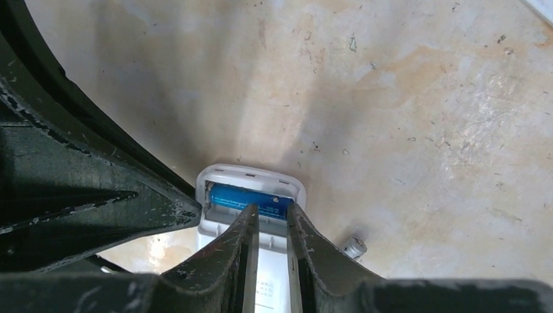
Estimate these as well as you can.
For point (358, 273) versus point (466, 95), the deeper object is point (466, 95).
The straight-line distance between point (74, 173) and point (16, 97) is 4 cm.
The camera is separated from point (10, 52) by 10 cm.
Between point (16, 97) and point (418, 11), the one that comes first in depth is point (16, 97).
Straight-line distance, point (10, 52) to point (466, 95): 16 cm.
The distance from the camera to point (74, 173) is 12 cm.
